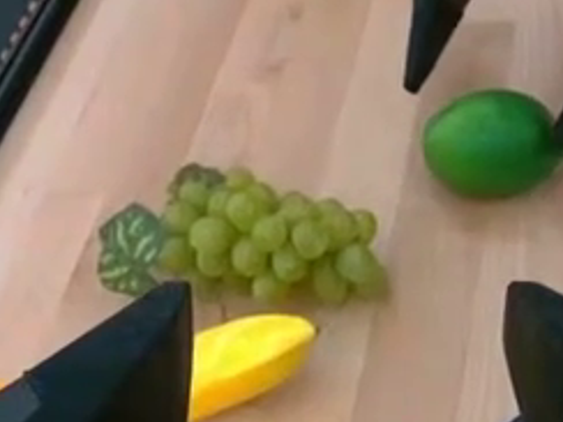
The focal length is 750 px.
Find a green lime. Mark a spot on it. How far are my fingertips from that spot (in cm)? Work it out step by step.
Where the fingertips would meet: pixel (347, 322), depth ≈ 11.0 cm
Green lime: pixel (490, 148), depth ≈ 35.9 cm
Forward = object depth - fingertip depth = 35.9 - 11.0 = 24.9 cm
Right of the fingertips ≈ 9.2 cm
Down from the fingertips ≈ -4.0 cm
Total distance = √(forward² + right² + down²) = √(24.9² + 9.2² + (-4.0)²) = 26.8 cm
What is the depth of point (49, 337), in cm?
43.3
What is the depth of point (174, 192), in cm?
41.4
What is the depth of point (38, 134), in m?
0.539
